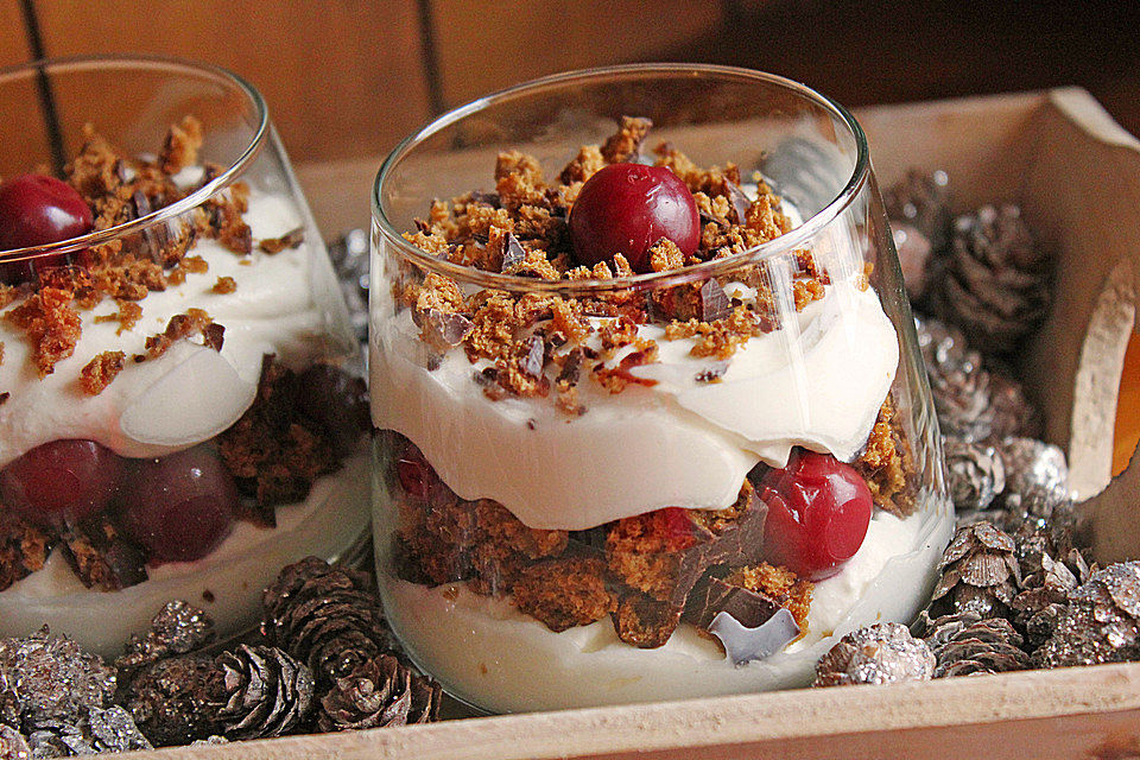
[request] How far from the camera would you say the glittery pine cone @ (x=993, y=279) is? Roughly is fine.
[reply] About 38 centimeters
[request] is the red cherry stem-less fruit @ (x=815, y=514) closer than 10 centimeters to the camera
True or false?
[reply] False
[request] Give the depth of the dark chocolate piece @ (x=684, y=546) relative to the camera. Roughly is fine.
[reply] About 26 centimeters
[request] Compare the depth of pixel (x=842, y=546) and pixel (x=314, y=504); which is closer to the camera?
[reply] Pixel (x=842, y=546)
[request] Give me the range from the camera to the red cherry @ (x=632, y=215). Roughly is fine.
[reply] About 27 centimeters
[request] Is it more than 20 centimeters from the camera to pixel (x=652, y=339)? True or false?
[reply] True
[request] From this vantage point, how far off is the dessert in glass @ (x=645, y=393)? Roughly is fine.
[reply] About 25 centimeters
